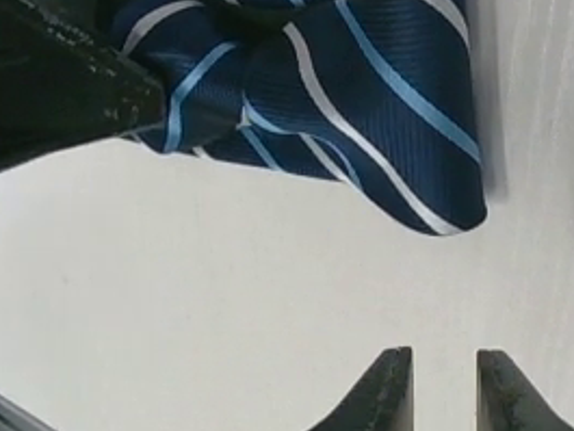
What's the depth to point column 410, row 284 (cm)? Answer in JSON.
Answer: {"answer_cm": 23.8}
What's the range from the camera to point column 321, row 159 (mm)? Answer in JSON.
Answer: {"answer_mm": 223}
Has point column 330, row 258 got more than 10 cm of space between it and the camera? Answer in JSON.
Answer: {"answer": true}
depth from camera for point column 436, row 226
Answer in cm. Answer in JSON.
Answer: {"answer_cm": 19.5}
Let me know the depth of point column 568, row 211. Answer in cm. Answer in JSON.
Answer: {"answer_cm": 19.3}
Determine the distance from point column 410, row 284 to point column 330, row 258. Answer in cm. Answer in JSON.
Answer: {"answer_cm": 2.9}
